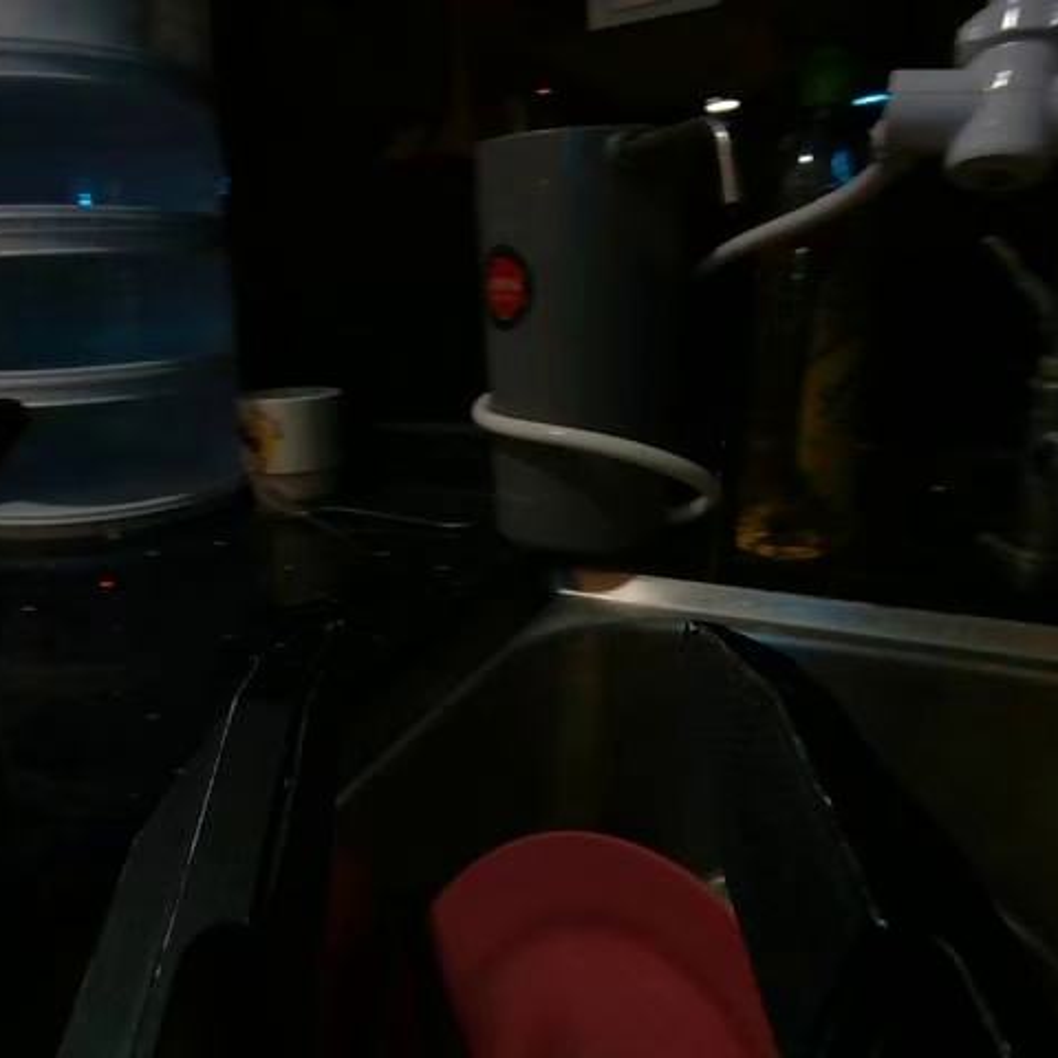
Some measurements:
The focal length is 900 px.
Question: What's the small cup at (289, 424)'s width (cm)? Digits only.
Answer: 7

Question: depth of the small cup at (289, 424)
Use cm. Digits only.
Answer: 68

